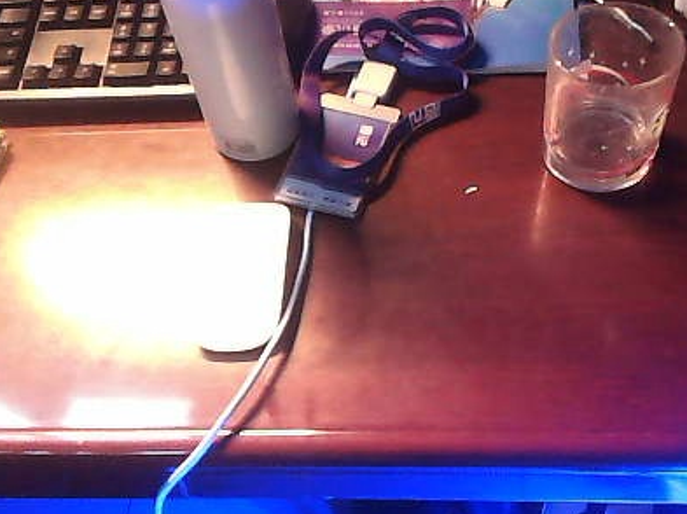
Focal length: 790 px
- Which of these two is further from the camera: pixel (149, 352), pixel (612, 479)? Answer in JSON.
- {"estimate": "pixel (149, 352)"}
- If you stretched a string from pixel (490, 355) straight to pixel (149, 352), how long would it be? Use inches. Answer in JSON.
- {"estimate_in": 7.8}
- What's the 3D distance pixel (523, 90) to pixel (680, 208)? Use inches. Answer in JSON.
- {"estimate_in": 5.8}
- How much is the distance from pixel (612, 479) to pixel (476, 352)? Use inches. Answer in JSON.
- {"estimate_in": 3.9}
- If I'm looking through this camera, how far away is pixel (680, 208)? Use inches. Answer in JSON.
- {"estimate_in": 19.2}
